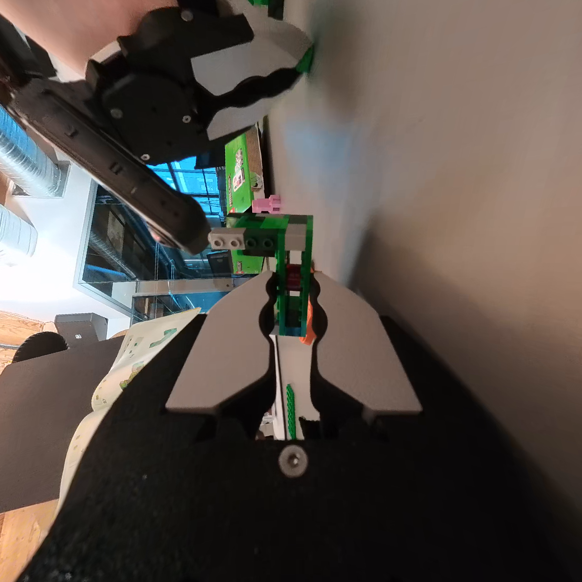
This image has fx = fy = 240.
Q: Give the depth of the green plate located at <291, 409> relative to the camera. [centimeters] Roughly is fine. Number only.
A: 32
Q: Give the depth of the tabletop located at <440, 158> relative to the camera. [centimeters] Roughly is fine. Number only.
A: 7
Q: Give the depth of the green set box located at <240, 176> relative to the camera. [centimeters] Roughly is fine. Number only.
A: 42
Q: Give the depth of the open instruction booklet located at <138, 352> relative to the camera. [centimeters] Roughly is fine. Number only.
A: 50
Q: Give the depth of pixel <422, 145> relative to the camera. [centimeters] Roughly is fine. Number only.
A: 8
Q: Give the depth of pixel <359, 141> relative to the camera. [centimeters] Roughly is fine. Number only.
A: 12
